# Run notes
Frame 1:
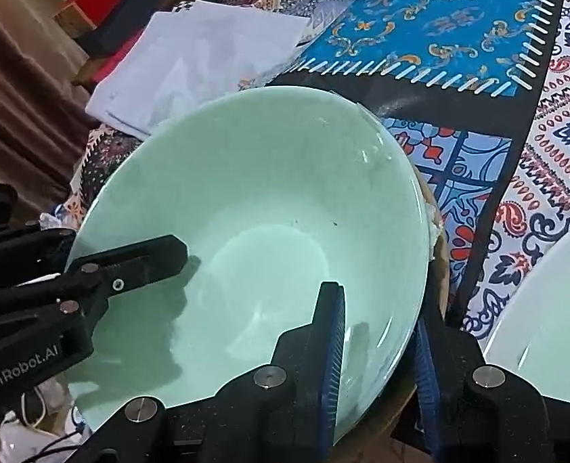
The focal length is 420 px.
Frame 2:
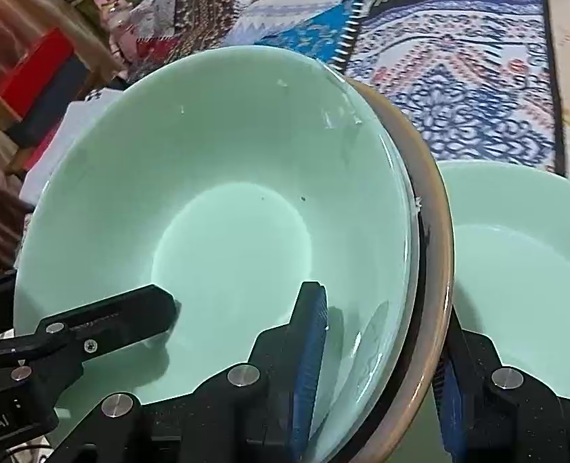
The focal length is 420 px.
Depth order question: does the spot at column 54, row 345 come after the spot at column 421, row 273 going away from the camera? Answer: Yes.
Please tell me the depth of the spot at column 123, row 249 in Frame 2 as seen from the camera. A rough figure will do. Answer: The spot at column 123, row 249 in Frame 2 sits about 17 centimeters away.
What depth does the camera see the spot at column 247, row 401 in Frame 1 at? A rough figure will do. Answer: Approximately 8 centimeters.
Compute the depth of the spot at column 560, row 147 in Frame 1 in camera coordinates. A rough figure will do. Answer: The spot at column 560, row 147 in Frame 1 sits about 16 centimeters away.
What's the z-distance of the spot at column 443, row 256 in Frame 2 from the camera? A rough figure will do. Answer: Looks like 9 centimeters.
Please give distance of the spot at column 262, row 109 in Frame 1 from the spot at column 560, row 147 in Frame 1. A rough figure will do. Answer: Just about 14 centimeters.
